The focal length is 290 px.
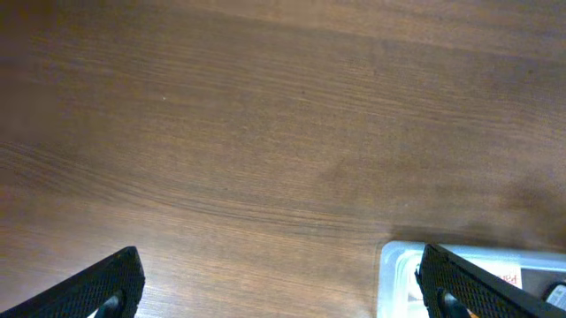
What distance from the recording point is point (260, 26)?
1.287ft

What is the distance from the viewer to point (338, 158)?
376 millimetres

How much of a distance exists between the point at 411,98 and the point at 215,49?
273 millimetres

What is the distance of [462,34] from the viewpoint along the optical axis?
0.383m

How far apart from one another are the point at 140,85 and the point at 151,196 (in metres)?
0.153

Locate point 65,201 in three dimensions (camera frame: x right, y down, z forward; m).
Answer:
(-0.296, 0.057, 0.383)

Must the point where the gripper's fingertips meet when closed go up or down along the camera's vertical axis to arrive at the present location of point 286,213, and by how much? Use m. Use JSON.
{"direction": "down", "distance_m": 0.036}

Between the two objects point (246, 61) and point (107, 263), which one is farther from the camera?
point (246, 61)

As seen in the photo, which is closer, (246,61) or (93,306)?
(93,306)

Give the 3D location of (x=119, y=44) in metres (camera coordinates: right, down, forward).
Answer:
(-0.229, -0.161, 0.396)

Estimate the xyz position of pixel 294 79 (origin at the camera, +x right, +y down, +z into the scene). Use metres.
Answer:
(0.014, -0.107, 0.385)

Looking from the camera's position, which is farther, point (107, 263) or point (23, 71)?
point (23, 71)

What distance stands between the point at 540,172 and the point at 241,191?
1.273ft

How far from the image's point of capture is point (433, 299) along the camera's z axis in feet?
0.287

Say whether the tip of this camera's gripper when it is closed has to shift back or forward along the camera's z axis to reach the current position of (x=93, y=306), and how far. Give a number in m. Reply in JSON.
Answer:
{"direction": "back", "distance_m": 0.024}

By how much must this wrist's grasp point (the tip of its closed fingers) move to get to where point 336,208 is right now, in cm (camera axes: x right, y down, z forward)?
(6.8, 2.9, 27.6)

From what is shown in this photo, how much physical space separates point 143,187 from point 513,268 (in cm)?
47.3

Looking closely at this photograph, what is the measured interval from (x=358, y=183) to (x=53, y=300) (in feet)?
1.130

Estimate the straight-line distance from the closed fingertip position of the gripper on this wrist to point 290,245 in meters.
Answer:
0.285

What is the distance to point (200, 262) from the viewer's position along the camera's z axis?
14.65 inches

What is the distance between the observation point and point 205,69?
390 mm

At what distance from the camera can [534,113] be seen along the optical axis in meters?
0.373

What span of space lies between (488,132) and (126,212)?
490mm

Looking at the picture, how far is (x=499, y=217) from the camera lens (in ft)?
1.196

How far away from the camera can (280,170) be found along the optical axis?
0.377 meters
